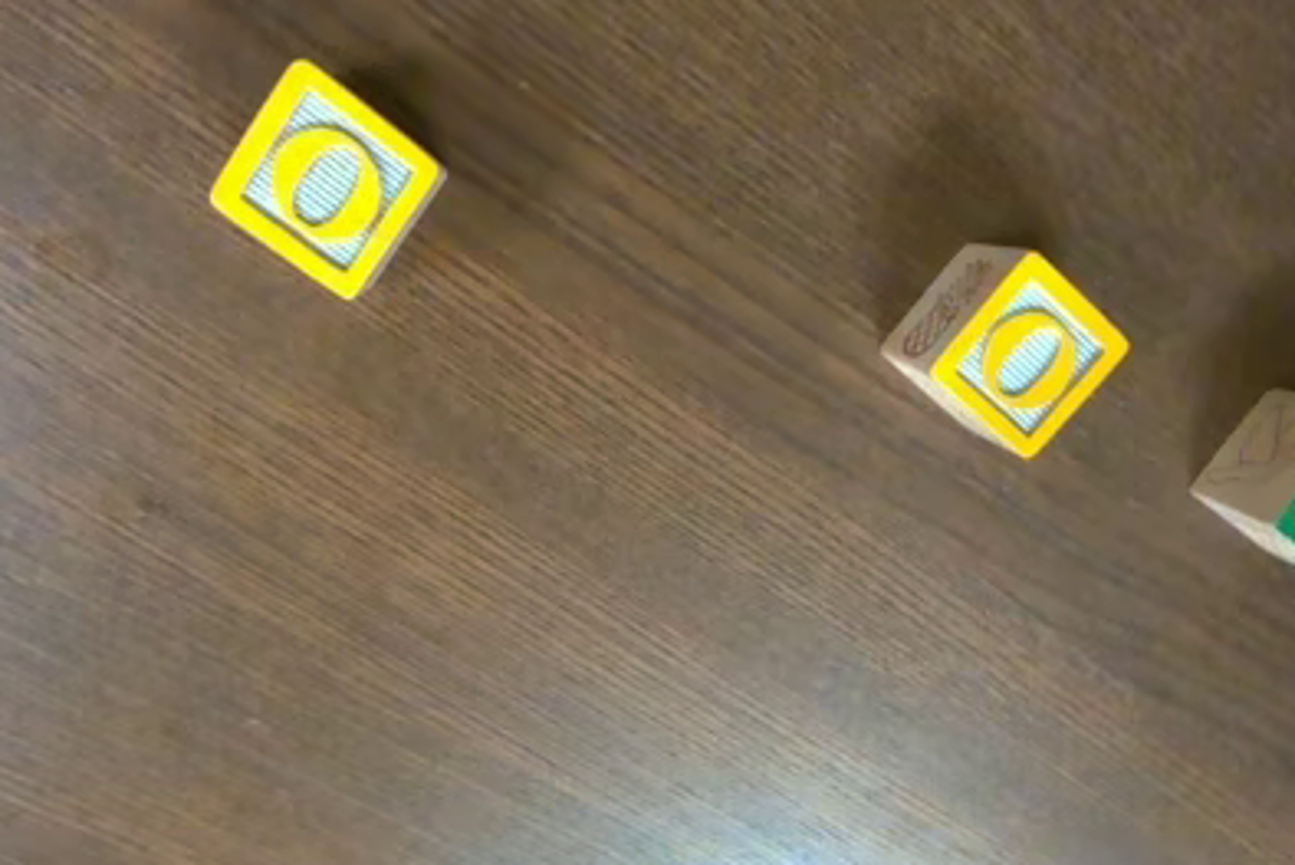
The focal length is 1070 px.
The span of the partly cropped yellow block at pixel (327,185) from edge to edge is 0.031 m.
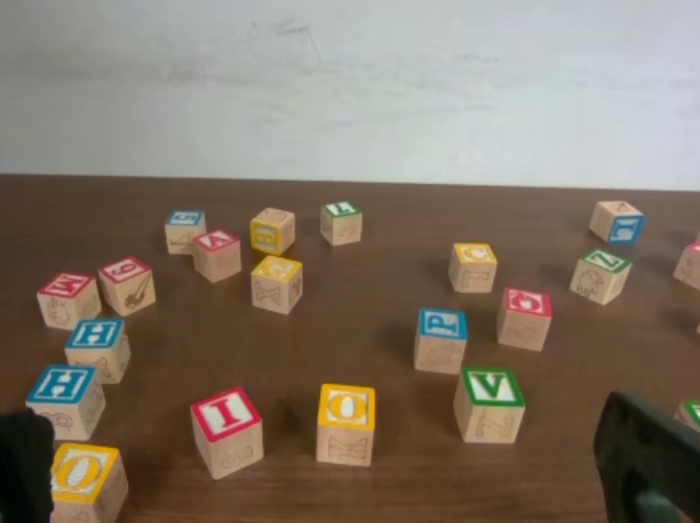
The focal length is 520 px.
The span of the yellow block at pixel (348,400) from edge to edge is 0.030 m.
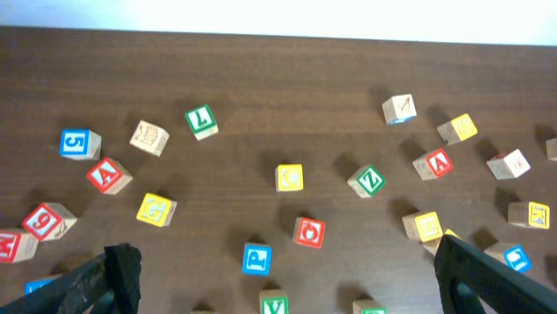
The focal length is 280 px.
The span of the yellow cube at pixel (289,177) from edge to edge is 0.032 m.
